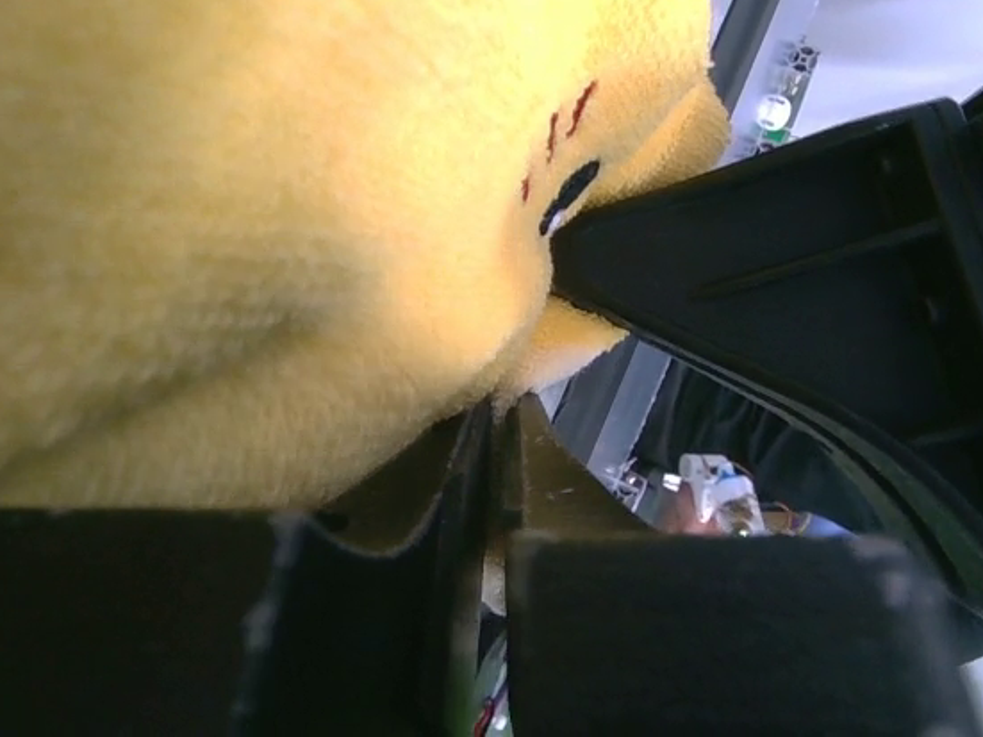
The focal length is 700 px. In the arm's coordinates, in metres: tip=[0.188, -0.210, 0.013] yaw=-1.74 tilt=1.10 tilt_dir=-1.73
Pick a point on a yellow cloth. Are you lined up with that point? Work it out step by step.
Yellow cloth: at (279, 120)
Going straight down, the gripper lands at: (501, 396)
Error right in the image ≈ -0.030 m
Error up in the image ≈ 0.084 m
Image right, in the arm's axes = (cos(yaw), sin(yaw)) = (cos(-1.74), sin(-1.74)) = (-0.168, -0.986)
Image up, in the arm's axes = (-sin(yaw), cos(yaw)) = (0.986, -0.168)
Move = error right × image right + error up × image up = -0.030 × (-0.168, -0.986) + 0.084 × (0.986, -0.168) = (0.088, 0.015) m
Target = tip + move = (0.188, -0.210) + (0.088, 0.015) = (0.276, -0.195) m
Length of the move = √(0.088² + 0.015²) = 0.089 m
Lined up (within 0.02 m)? 0.089 ≥ 0.02, so no
